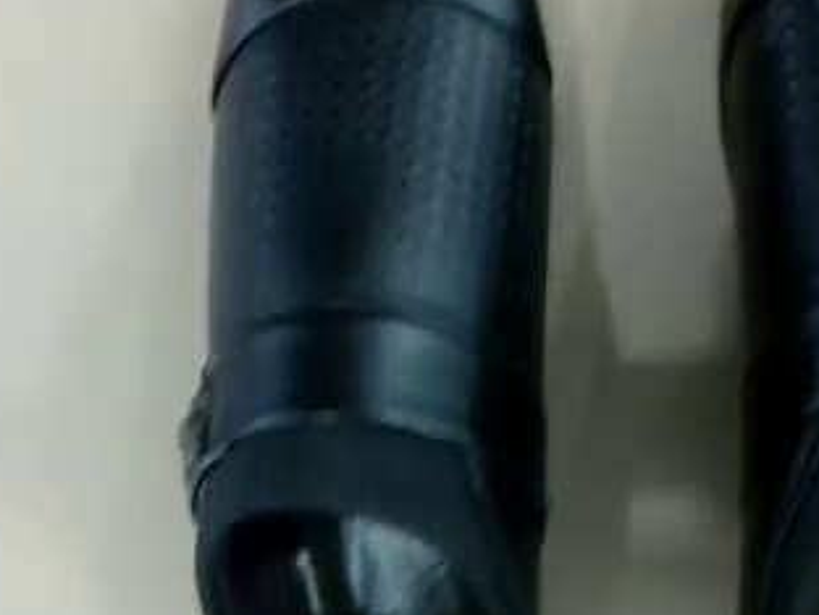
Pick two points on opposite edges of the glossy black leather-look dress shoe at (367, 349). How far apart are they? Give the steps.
Real size ≈ 7.0 cm
Opposite edges: (212, 348), (543, 352)
Size in pixels = √((543 − 212)² + (352 − 348)²) = 331 px
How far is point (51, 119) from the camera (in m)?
0.25
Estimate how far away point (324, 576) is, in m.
0.17
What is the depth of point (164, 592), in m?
0.29
